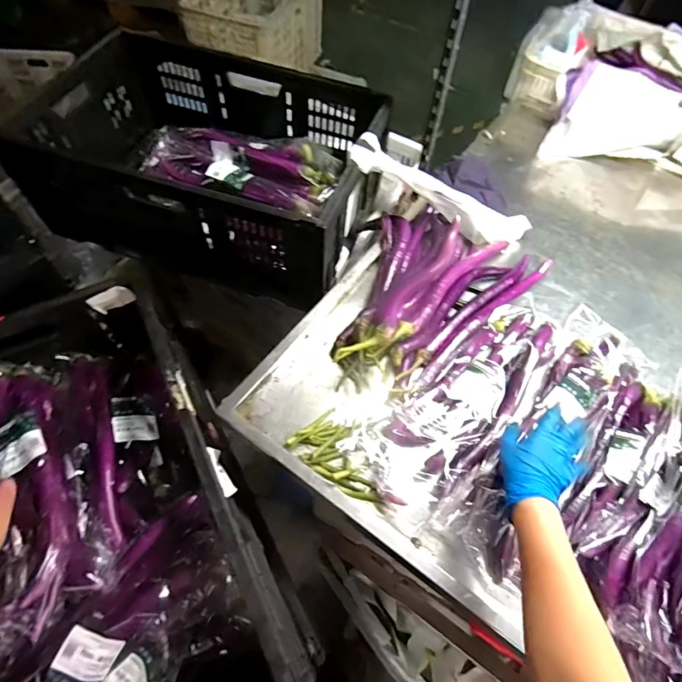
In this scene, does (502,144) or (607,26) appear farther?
(607,26)

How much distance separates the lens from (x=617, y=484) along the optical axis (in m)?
0.536

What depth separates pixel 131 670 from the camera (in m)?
0.446

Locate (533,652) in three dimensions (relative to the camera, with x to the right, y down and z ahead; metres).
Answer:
(0.168, 0.273, 0.357)

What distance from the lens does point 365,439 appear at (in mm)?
582

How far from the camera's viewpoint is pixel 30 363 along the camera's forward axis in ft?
2.131

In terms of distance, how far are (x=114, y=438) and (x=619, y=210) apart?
3.990ft

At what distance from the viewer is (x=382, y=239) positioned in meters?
0.775

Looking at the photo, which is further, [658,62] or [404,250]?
[658,62]

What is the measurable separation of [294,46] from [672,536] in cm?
212.3

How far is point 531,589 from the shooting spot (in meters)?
0.392

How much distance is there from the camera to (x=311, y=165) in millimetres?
880

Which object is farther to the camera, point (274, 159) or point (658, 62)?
point (658, 62)

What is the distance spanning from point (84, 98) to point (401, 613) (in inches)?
55.69

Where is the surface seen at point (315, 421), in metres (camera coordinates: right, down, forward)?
(-0.038, 0.118, 0.605)

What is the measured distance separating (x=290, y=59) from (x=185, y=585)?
2.053 m

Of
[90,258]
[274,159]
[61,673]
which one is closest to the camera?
[61,673]

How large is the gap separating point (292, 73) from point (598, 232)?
69.8 cm

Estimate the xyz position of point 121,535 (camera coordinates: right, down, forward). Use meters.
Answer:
(-0.280, 0.250, 0.527)

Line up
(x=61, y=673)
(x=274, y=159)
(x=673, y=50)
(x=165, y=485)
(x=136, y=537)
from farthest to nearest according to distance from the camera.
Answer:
(x=673, y=50)
(x=274, y=159)
(x=165, y=485)
(x=136, y=537)
(x=61, y=673)

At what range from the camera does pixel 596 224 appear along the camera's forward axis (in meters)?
0.883

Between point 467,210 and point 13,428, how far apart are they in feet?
2.555

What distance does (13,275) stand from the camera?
664 mm
